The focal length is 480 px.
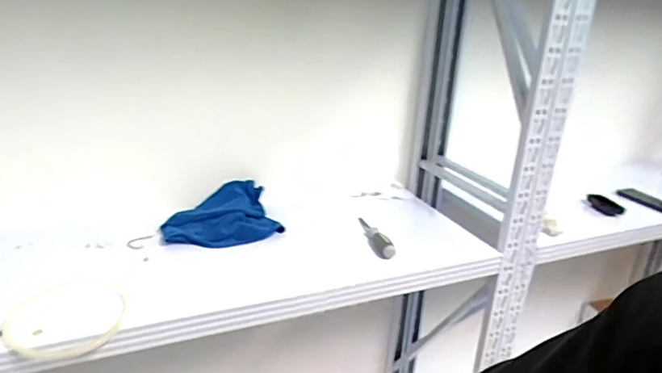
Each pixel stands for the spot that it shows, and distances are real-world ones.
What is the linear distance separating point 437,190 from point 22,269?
40.41 inches

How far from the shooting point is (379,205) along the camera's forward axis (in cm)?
126.7

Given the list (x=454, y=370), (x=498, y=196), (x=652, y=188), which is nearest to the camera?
(x=498, y=196)

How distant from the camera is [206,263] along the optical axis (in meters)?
1.016

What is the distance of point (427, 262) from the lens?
124.5 centimetres

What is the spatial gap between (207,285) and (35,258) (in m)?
0.341

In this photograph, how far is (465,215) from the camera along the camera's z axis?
134.6 centimetres

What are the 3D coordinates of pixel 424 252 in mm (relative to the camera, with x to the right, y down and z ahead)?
(241, 170, 1237)

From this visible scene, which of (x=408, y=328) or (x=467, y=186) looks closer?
(x=467, y=186)

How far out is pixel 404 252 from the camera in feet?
4.084

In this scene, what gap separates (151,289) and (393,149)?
0.642 meters

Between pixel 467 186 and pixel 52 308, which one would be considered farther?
pixel 467 186

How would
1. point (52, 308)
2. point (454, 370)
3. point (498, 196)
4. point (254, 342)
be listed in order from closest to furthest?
point (52, 308) < point (498, 196) < point (254, 342) < point (454, 370)

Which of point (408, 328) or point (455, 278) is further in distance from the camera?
point (408, 328)

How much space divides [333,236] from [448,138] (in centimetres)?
46.5

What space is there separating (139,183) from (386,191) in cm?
62.7

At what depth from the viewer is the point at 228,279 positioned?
1.074 meters

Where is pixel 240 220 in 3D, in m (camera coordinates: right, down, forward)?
(-0.197, 0.073, 1.040)

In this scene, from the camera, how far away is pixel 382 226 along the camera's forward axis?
1.243 meters

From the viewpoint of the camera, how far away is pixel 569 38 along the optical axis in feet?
2.998

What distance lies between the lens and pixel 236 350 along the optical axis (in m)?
1.383

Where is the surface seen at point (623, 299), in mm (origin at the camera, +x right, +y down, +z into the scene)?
(162, 63, 265)

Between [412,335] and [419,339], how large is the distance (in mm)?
25
